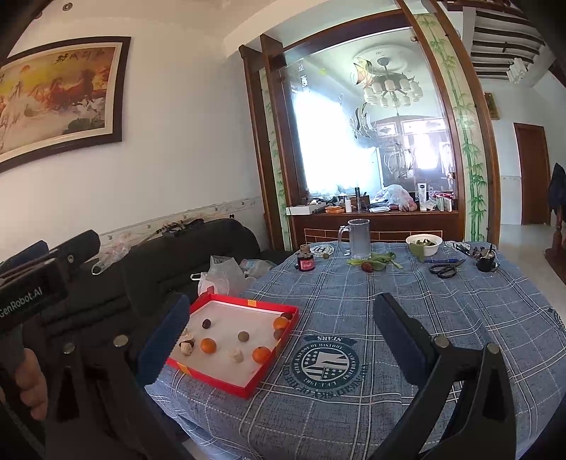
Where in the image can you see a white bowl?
(423, 244)

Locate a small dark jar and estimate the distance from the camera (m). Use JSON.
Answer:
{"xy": [305, 262], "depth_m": 0.745}

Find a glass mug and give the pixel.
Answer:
[359, 237]

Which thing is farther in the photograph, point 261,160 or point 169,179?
point 261,160

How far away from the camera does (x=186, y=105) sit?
4.607 ft

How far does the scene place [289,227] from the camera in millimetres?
1783

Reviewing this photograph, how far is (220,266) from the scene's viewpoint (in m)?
1.04

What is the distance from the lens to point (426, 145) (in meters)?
1.04

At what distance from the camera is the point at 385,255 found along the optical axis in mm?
731

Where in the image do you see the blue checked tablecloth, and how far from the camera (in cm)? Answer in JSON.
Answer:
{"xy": [354, 304], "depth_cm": 48.9}

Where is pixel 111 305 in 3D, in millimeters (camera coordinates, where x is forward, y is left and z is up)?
(834, 883, -375)

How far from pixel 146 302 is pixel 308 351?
3.305 feet

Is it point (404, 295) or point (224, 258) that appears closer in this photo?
point (404, 295)

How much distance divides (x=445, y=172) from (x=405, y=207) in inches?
14.69

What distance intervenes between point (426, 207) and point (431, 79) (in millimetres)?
859

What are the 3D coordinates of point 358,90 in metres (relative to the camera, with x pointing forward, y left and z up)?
(1.196, -0.538, 0.991)

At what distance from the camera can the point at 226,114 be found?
5.612ft

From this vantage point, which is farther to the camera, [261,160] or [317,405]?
[261,160]

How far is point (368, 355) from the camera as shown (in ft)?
1.04

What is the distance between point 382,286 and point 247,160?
68.13 inches

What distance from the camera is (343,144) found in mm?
1425
